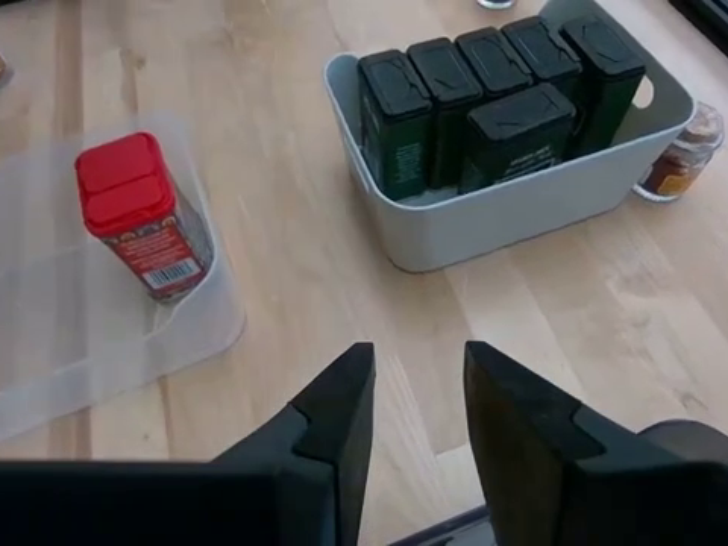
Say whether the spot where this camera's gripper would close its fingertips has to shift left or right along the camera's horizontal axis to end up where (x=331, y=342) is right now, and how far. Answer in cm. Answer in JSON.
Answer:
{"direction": "left", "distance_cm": 3.3}

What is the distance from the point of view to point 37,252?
359 millimetres

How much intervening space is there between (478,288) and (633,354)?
0.323 feet

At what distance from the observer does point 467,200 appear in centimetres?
25.6

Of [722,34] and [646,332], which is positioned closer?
[646,332]

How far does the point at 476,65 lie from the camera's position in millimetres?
296

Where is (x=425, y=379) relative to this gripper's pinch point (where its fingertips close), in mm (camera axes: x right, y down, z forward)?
(24, 44, 181)

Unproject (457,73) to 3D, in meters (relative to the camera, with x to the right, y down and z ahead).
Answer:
(0.056, -0.119, 0.293)

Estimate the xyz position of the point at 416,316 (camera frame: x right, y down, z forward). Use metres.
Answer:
(0.033, 0.027, 0.311)

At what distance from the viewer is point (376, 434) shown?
27.6cm

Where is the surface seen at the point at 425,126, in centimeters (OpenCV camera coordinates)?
(3.7, -8.8, 29.4)

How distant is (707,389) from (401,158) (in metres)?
0.23

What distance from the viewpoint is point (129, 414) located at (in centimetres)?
29.3

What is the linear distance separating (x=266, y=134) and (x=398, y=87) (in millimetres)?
149

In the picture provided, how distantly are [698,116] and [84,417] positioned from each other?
1.360ft

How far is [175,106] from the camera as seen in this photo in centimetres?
42.6

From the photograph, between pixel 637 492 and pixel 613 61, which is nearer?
pixel 637 492

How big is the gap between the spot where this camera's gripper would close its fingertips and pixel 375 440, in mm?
182

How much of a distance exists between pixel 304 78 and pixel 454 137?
18.7cm

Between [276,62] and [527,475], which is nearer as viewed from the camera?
[527,475]

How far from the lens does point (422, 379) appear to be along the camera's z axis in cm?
29.0

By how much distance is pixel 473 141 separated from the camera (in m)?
0.28

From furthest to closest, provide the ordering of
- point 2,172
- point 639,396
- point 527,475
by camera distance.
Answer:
point 2,172
point 639,396
point 527,475

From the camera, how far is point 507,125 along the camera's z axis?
0.888 ft

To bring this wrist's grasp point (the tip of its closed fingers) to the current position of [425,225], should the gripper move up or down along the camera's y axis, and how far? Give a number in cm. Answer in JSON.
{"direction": "up", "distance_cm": 4.5}

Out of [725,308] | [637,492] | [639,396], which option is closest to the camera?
[637,492]

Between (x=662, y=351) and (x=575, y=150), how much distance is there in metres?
0.14
